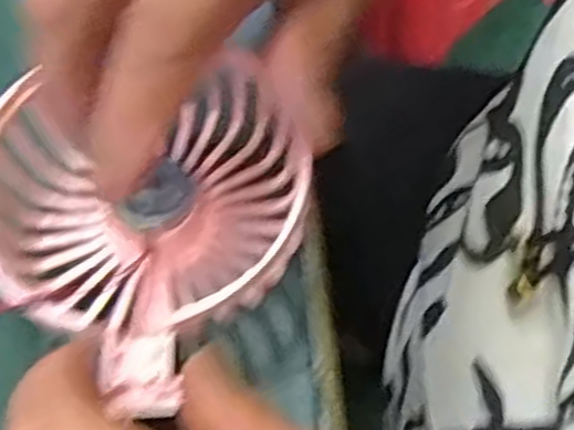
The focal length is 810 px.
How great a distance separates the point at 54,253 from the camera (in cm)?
23.6

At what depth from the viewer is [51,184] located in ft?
0.808

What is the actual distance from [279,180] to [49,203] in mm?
69

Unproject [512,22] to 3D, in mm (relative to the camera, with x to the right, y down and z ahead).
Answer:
(157, -134, 552)

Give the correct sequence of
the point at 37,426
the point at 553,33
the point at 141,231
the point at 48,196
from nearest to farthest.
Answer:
the point at 37,426 < the point at 141,231 < the point at 48,196 < the point at 553,33

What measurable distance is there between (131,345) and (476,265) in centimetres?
15.2

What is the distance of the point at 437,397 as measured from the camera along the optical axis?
0.321m

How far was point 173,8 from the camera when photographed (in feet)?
0.606

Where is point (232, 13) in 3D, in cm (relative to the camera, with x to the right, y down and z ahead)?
(-1.2, -4.6, 18.6)

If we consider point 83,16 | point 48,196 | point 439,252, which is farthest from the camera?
point 439,252

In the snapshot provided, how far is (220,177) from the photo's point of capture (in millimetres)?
249

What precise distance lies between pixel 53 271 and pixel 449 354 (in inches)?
6.28

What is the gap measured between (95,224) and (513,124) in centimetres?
15.5

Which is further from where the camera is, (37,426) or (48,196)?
(48,196)

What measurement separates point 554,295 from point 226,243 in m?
0.111

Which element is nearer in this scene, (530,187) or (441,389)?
(530,187)

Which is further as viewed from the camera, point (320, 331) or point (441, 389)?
point (441, 389)

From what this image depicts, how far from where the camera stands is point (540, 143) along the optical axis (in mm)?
278

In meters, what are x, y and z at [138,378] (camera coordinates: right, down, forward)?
(-0.036, 0.040, 0.200)

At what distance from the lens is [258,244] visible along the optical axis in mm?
235

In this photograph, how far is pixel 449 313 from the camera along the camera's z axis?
31.8cm

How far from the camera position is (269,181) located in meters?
0.246

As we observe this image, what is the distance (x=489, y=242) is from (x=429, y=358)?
0.055m
